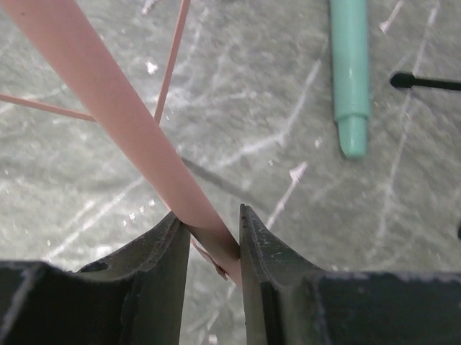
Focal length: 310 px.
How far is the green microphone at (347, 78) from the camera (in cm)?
27.6
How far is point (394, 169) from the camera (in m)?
0.30
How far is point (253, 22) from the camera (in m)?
0.33
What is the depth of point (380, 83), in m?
0.32
